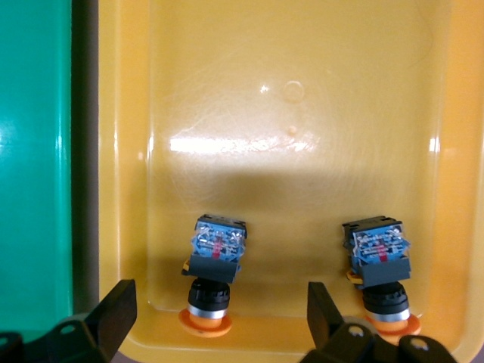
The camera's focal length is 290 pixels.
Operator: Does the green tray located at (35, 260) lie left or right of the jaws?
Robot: left
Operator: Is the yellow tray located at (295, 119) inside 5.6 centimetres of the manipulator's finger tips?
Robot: no
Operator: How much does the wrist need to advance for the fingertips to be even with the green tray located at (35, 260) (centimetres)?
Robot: 6.5
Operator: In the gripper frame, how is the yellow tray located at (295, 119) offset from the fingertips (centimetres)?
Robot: right: 5.0 / up: 10.0 / forward: 6.5
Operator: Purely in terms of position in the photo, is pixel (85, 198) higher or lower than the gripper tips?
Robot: higher
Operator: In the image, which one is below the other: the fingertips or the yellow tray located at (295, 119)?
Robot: the fingertips
